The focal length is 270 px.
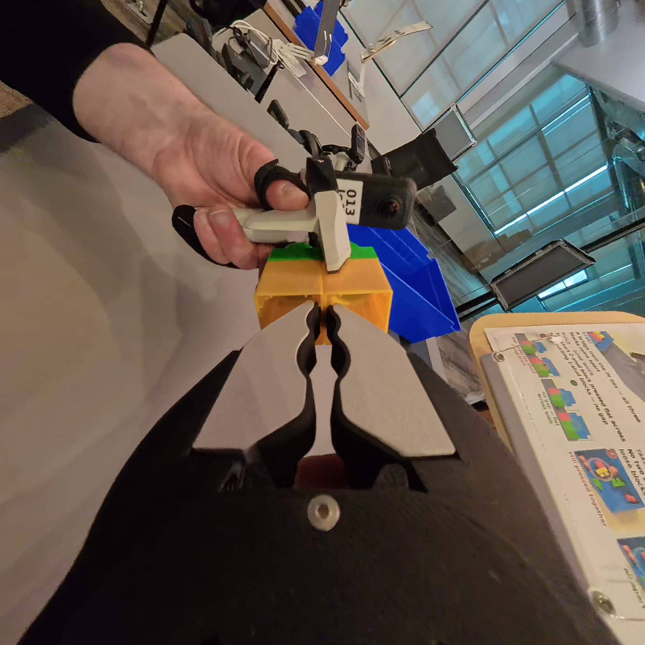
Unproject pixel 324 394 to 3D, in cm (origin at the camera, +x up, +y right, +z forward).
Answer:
(-9.1, 0.2, 34.0)

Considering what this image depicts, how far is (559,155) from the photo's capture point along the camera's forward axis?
15.636 ft

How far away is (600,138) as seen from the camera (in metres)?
4.46

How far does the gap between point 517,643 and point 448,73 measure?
5884mm

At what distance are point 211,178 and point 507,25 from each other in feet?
19.26

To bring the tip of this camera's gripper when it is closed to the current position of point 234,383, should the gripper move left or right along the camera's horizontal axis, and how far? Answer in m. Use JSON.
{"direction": "left", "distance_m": 0.028}

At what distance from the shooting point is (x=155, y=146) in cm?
20.2

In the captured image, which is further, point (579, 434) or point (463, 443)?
point (579, 434)

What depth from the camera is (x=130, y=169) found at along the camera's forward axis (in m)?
0.29

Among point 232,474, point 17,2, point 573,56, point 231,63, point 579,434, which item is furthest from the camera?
point 573,56

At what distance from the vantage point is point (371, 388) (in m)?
0.08

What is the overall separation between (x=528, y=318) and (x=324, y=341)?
0.34 metres

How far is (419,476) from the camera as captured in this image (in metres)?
0.06

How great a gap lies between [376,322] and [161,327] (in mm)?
198

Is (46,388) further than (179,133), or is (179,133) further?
(179,133)

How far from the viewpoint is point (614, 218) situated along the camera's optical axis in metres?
4.87

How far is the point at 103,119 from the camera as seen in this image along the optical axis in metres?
0.20

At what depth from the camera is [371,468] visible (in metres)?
0.07

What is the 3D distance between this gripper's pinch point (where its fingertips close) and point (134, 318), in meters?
0.18

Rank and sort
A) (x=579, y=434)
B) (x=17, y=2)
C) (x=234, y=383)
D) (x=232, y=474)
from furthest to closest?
(x=579, y=434), (x=17, y=2), (x=234, y=383), (x=232, y=474)

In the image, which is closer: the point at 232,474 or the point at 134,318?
the point at 232,474

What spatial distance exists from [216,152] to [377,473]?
0.22 metres

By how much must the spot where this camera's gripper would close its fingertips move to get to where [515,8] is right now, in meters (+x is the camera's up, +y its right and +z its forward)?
(4.128, 2.549, 3.424)

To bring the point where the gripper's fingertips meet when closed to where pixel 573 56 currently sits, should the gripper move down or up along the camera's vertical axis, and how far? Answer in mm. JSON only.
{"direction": "up", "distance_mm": 3398}

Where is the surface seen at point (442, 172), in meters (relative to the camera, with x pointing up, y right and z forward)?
(0.627, 0.503, 1.129)

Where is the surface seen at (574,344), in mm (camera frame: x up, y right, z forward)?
(-26, 298, 321)

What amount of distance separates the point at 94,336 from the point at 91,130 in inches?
6.18
